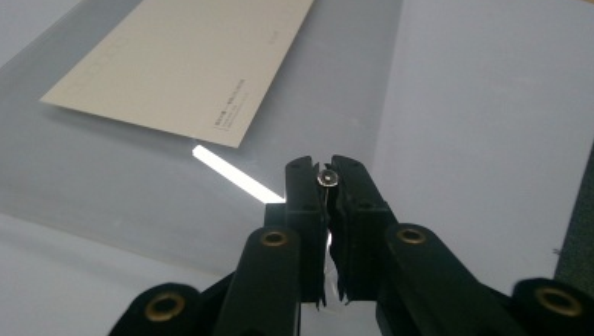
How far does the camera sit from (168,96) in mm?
214

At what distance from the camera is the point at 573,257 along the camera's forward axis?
947mm

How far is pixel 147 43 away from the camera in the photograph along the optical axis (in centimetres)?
24.2

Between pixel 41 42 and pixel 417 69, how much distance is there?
277mm

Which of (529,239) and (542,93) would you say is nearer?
(529,239)

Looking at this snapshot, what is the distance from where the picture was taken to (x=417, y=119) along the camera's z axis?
209 mm

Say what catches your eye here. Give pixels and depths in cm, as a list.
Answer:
- cream card (190, 54): 23.7 cm

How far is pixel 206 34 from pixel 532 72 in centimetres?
23.9

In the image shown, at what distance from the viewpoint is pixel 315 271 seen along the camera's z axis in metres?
0.08

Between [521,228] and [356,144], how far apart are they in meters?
0.10

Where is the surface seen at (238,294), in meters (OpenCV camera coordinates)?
(-0.010, 0.021, 0.055)

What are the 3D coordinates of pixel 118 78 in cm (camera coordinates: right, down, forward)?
(-12.1, -6.1, 22.2)

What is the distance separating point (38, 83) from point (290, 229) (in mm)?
237

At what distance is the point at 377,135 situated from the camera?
7.93 inches

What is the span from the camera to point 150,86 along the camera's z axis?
0.22 meters

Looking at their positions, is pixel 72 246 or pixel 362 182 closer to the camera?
pixel 362 182

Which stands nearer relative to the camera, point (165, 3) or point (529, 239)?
point (529, 239)

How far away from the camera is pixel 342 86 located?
0.731 ft
